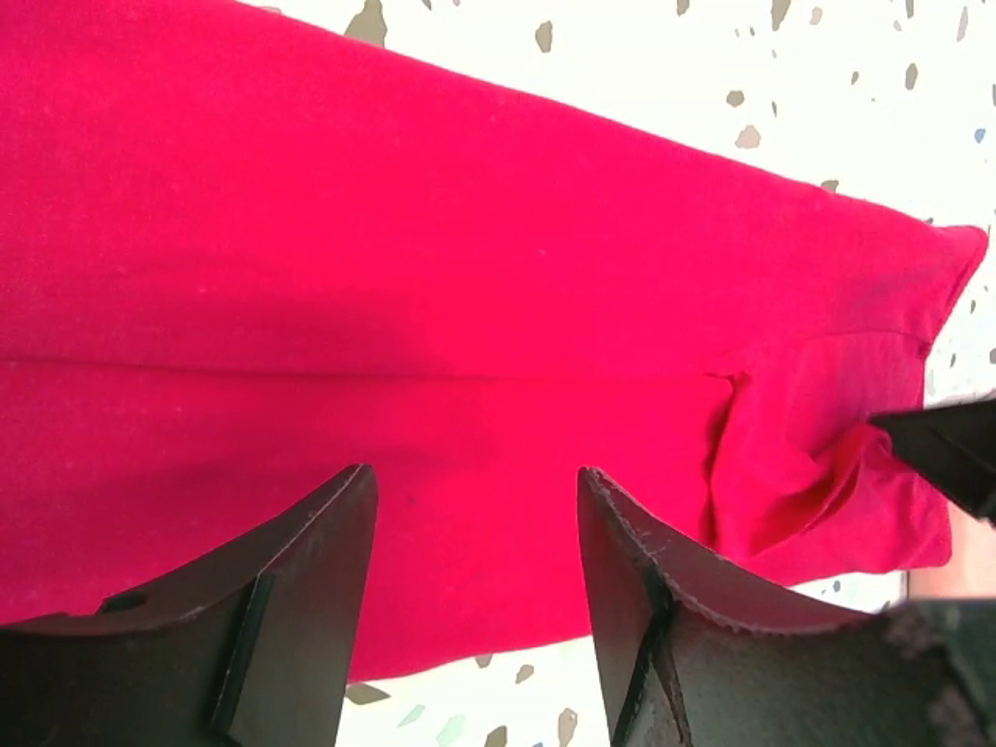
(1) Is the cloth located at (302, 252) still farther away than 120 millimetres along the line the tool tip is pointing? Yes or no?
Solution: no
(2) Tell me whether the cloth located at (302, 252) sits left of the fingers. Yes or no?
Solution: yes
